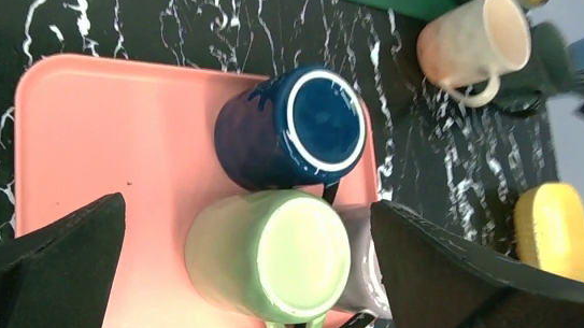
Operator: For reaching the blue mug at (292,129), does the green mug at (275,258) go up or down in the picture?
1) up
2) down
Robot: 1) up
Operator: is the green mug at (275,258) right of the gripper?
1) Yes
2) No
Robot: 1) Yes
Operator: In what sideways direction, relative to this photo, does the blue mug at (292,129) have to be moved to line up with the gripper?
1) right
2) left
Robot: 2) left
